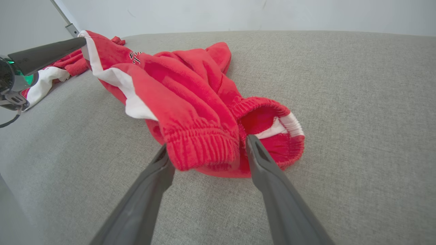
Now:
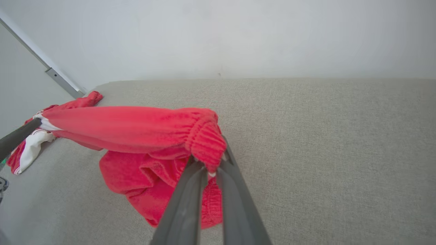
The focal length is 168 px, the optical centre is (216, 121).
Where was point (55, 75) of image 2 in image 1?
[74, 31]
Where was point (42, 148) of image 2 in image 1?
[53, 86]
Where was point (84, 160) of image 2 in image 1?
[101, 94]
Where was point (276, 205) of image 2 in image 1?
[381, 149]
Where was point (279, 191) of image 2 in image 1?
[382, 132]
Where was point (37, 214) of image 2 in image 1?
[37, 150]
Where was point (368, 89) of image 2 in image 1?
out of view
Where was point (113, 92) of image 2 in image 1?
[139, 39]
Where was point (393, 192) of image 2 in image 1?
out of view
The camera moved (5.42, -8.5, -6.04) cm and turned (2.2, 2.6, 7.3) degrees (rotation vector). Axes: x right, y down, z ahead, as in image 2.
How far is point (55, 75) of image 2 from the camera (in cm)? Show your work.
In image 1: (74, 31)
Lens distortion: too large to triangulate
Depth: about 90.1 cm
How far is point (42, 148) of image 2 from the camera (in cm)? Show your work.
In image 1: (53, 86)
Lens distortion: too large to triangulate
Depth: about 41.1 cm
